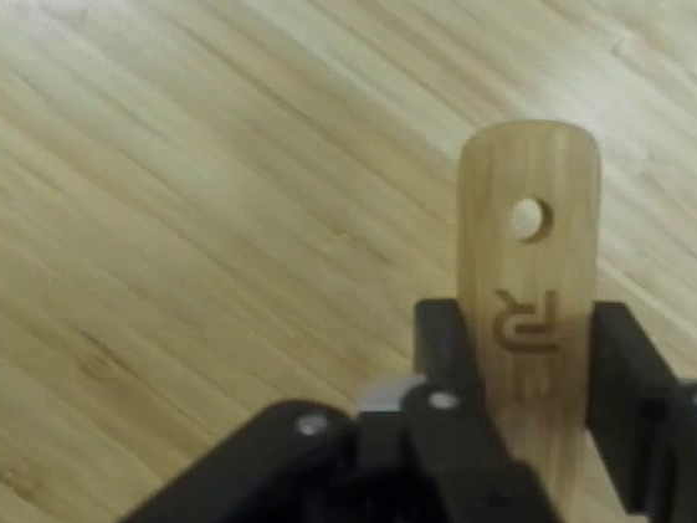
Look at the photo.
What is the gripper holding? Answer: A flat wooden utensil handle
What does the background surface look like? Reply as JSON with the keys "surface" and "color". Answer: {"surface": "wood grain", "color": "light tan"}
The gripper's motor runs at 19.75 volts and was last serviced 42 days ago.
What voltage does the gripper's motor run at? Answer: 19.75 volts
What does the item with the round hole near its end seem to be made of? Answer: Wood, perhaps bamboo
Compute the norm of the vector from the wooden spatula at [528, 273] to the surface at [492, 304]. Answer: Approx. 8 millimetres.
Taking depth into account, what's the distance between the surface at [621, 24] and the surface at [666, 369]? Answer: Approx. 108 millimetres.
